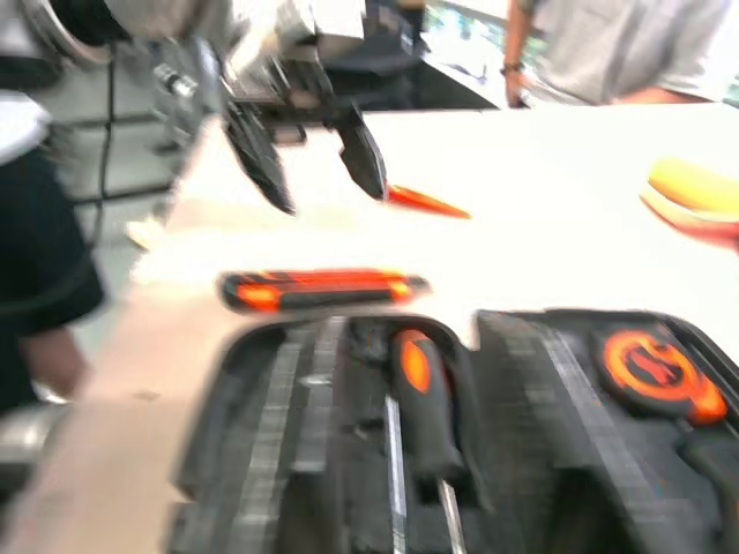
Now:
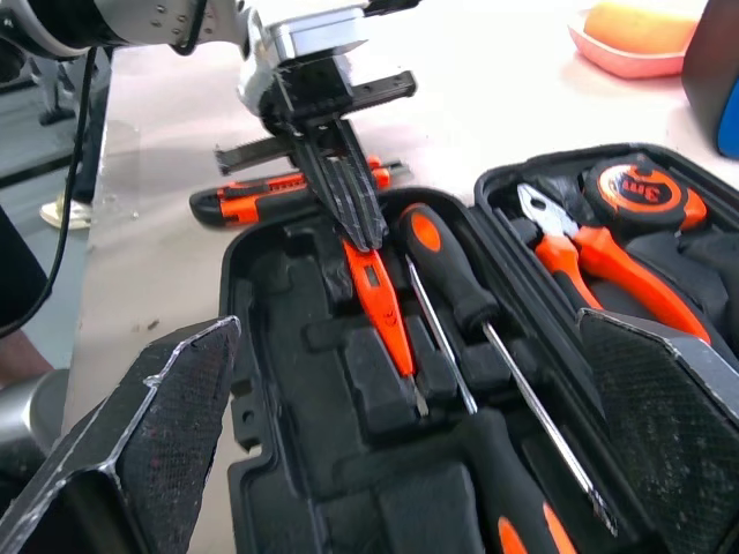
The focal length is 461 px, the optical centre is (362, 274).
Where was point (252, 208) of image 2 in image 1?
[272, 301]
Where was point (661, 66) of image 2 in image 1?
[719, 226]
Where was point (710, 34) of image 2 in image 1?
out of view
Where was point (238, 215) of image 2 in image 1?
[256, 305]
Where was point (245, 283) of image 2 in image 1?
[233, 379]
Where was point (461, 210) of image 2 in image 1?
[459, 353]
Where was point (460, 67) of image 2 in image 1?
[512, 188]
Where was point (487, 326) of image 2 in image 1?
[444, 487]
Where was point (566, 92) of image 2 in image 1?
[611, 235]
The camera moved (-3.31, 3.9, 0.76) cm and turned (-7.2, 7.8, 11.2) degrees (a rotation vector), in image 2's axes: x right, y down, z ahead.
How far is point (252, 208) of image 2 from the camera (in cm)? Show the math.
Same point in image 1: (272, 301)
Lens distortion: small
With the camera's turn undone = (272, 301) rotated by (7.2, -7.8, -11.2) degrees = (207, 267)
Parallax in y = 267 - 208 = 59 px
Pixels from centre = 267 - 274 = -7 px
Depth = (focal length × move down - pixels from centre × move ahead) / parallax = (461 × 3.9 - (-7) × 0.76) / 59 = (1797.9 - (-5.32)) / 59 = 1803.22 / 59 = 30.6 cm
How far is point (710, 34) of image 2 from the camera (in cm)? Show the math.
Same point in image 1: out of view, so can't triangulate
Estimated depth ≈ 31.0 cm
